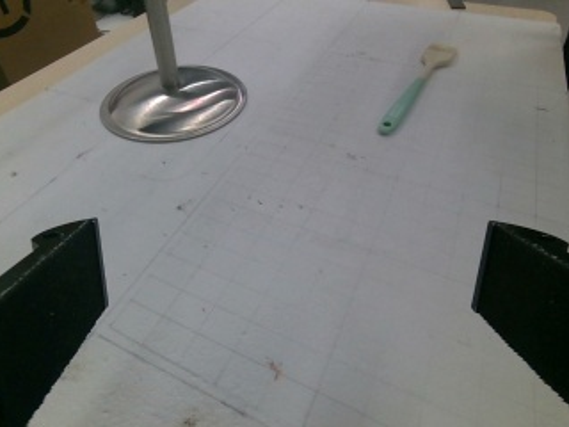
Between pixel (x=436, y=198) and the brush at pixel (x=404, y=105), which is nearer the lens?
Pixel (x=436, y=198).
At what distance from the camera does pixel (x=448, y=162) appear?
Roughly 12.7 inches.
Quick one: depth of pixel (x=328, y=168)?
Roughly 12.4 inches.
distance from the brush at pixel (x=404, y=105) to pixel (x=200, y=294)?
Roughly 10.5 inches.
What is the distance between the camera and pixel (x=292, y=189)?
Roughly 11.7 inches.
